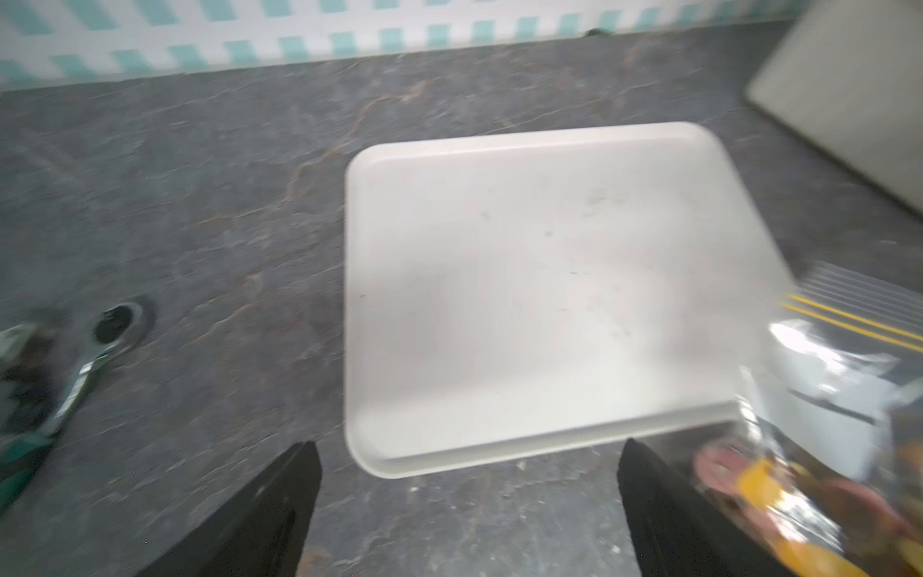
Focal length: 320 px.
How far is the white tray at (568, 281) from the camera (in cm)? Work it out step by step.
Real span ≈ 39.4 cm
Edge pixels: (346, 314), (789, 277)
Apparent span = √((789 − 346)² + (314 − 277)²) = 445 px
Distance from the camera = focal length × real span / apparent span = 320 × 39.4 / 445 = 28.3 cm
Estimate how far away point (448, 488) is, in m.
0.222
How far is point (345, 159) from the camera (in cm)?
32.4
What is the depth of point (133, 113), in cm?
33.3
